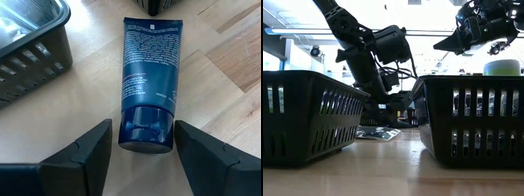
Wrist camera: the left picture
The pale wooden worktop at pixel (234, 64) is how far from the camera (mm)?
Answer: 125
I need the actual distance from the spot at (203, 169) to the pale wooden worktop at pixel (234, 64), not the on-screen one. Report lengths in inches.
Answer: 3.4
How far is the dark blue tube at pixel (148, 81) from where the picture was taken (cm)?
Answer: 9.5
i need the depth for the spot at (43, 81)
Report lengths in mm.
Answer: 122
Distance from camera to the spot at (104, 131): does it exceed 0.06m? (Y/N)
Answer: Y
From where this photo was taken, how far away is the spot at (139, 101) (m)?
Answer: 0.092
